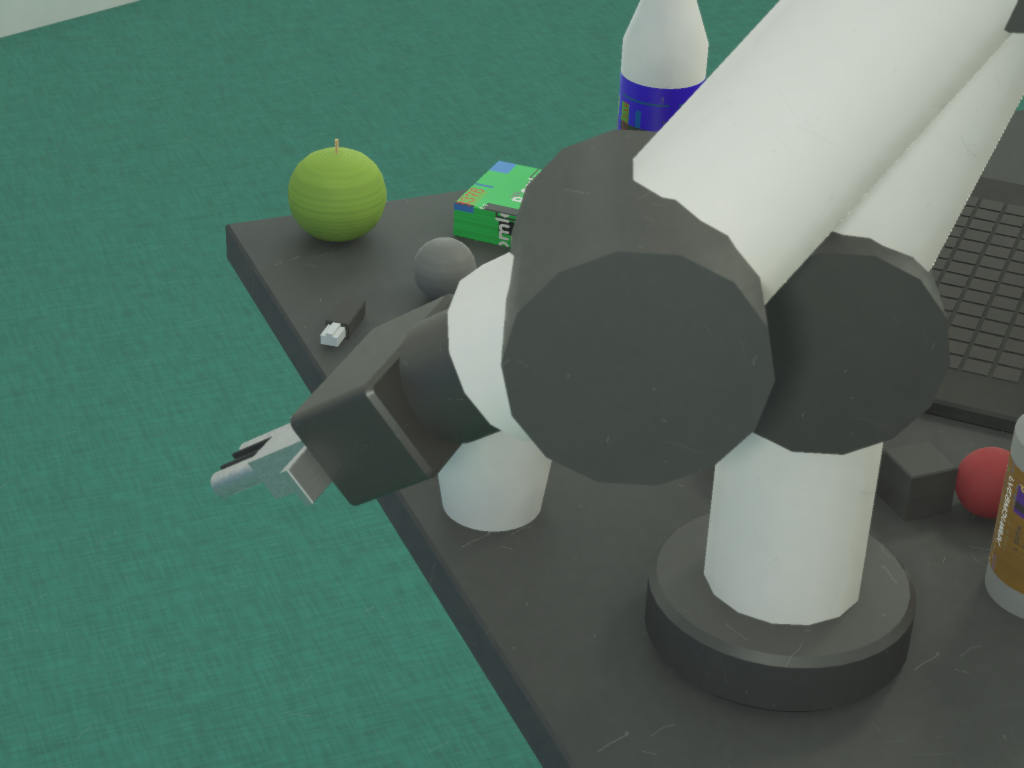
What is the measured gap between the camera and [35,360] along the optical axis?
2961mm

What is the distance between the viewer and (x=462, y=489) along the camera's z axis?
106.9 centimetres

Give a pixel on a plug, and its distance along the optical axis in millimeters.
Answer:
(343, 321), 1258 millimeters

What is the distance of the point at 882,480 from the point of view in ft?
3.672

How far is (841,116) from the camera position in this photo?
76.0 centimetres

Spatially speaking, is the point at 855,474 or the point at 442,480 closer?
the point at 855,474

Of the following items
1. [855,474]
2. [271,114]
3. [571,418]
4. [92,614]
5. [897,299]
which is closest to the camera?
[571,418]

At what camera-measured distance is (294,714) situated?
2.282m

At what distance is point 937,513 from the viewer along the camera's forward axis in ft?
3.646

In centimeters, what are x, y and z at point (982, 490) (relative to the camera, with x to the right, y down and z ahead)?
(26.4, 6.0, 108.8)

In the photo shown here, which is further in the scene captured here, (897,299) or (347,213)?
(347,213)

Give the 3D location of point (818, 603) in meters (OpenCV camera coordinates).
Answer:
(0.151, 0.108, 0.958)

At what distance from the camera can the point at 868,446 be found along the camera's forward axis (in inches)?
34.95

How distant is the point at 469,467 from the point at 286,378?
1.913m

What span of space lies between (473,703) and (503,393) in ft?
5.111

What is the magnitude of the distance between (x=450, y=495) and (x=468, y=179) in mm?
2536

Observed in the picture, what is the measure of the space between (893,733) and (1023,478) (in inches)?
6.04

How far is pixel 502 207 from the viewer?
137.9cm
